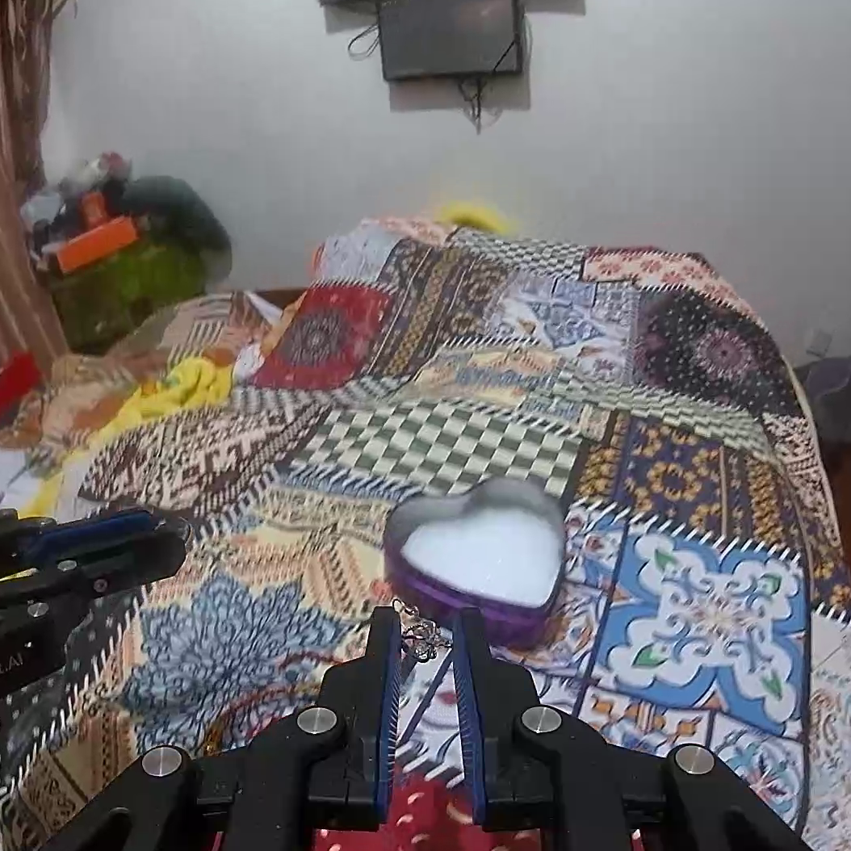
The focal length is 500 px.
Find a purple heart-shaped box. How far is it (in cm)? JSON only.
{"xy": [512, 625], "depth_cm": 23.0}
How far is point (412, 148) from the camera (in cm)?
123.9
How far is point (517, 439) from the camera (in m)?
0.371
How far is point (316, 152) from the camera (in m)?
1.301
